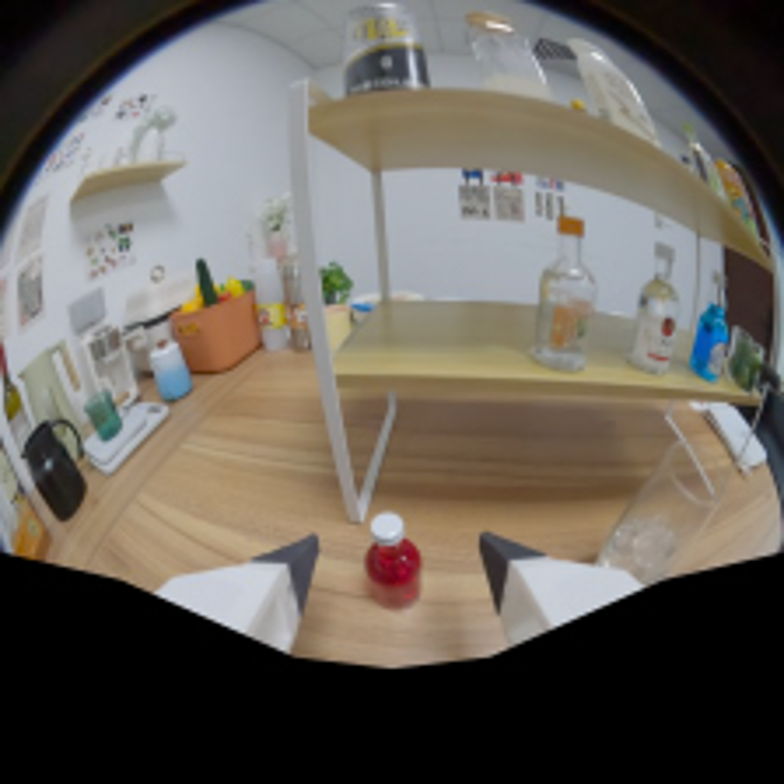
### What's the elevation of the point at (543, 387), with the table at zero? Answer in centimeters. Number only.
15.3

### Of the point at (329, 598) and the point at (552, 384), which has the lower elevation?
point at (329, 598)

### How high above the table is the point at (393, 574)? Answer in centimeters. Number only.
6.2

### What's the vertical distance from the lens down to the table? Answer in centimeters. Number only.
24.0

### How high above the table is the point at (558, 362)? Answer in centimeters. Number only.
16.4

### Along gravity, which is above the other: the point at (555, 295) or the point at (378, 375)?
point at (555, 295)

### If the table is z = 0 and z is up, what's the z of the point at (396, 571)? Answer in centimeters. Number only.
6.4

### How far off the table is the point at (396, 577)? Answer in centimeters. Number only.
6.0

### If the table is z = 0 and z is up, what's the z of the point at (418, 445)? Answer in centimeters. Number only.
0.0

